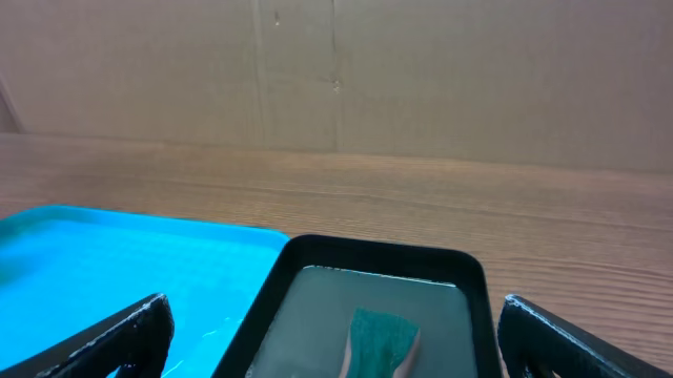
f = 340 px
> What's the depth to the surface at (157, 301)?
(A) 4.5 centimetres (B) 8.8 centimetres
B
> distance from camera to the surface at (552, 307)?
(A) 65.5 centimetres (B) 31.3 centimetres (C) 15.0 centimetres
B
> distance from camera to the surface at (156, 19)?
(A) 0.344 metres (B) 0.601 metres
B
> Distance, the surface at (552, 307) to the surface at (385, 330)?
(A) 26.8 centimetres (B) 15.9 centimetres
B
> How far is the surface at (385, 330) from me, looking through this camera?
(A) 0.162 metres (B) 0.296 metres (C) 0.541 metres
B
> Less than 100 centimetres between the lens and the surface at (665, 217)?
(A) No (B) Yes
B
